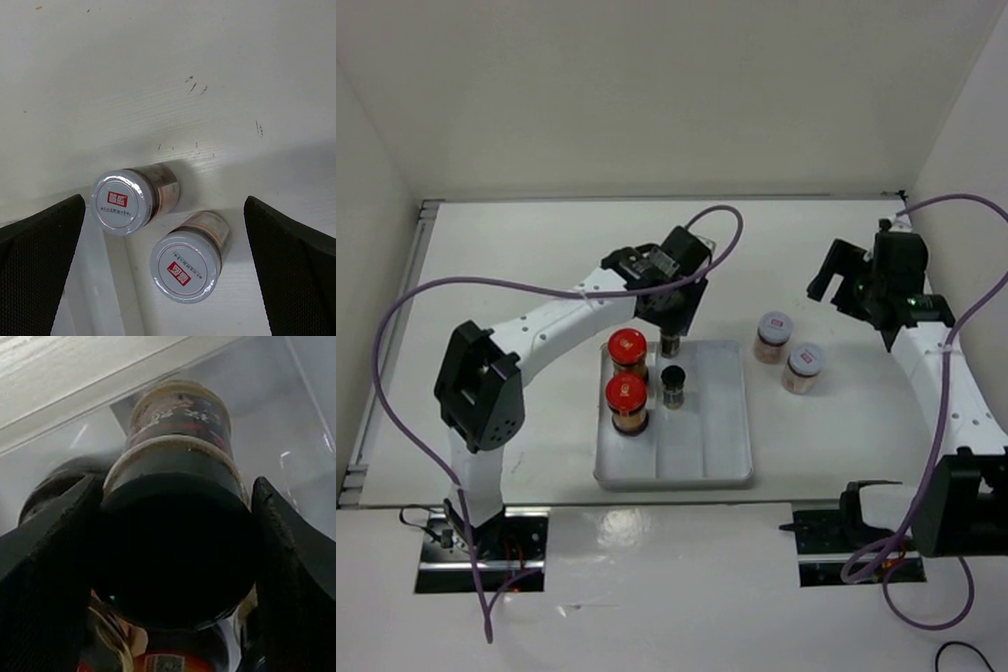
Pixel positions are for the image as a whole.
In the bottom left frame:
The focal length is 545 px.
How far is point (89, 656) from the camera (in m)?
0.160
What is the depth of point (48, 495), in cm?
25.4
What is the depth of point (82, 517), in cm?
12.2
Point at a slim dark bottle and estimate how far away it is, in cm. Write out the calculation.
Location: (177, 504)
Opposite edges: (101, 504), (246, 504)
Size in pixels = 246 - 101 = 145 px
Physical size ≈ 3.2 cm
Distance = focal length * physical size / size in pixels = 545 * 3.2 / 145 = 12.0 cm
